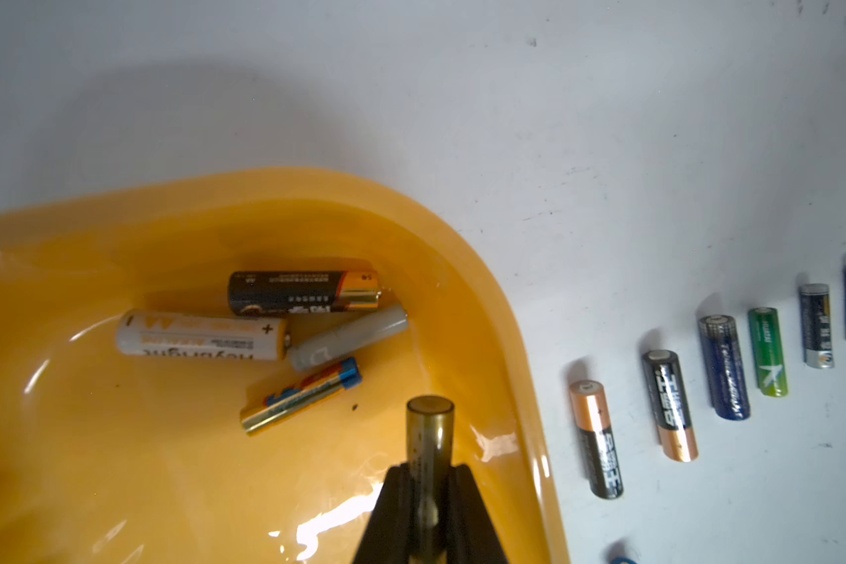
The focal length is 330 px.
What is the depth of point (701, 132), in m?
0.16
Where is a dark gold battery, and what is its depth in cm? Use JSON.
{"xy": [588, 396], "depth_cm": 14.4}
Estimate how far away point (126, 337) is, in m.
0.10
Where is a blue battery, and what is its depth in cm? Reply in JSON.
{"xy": [716, 326], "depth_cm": 15.8}
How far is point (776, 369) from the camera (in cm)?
16.8
